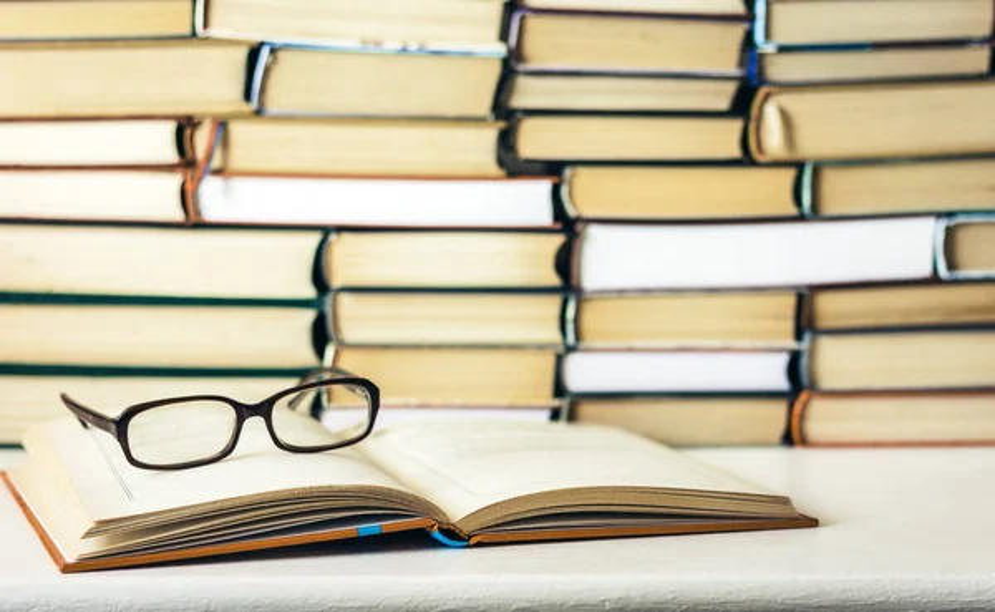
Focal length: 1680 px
The estimated depth of the eyeglasses from the camera is 88 cm.
When the black eyeglass frame and the point at (35, 55) are compared by camera distance, the farther is the point at (35, 55).
The camera's distance to the point at (650, 0) comes out to 103 cm.
